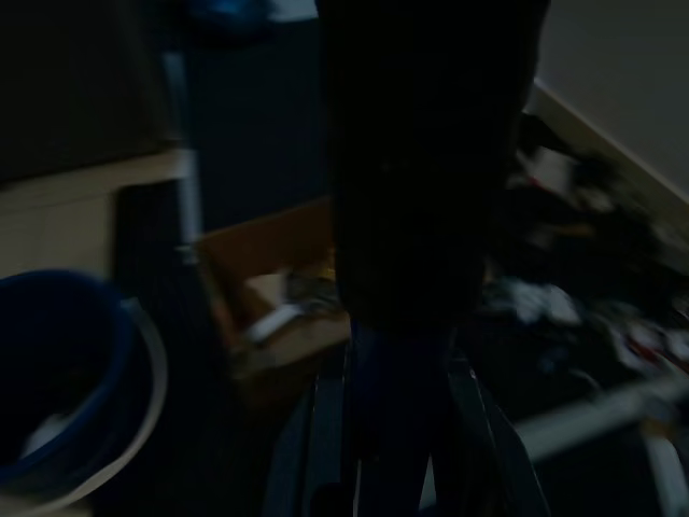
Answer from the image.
The z-distance from the camera to the point at (502, 330) is 86.3 cm.
From where the picture was taken, the point at (73, 442) is about 49.2 cm away.
Measured from the camera, the farther of the point at (334, 122) and the point at (601, 315) is the point at (601, 315).
The point at (250, 373) lies at roughly 60.9 cm from the camera.
The real-world distance between the point at (227, 241) and the point at (334, 122) is approximately 77.4 cm.
The picture puts the point at (324, 315) at a depth of 86.4 cm.
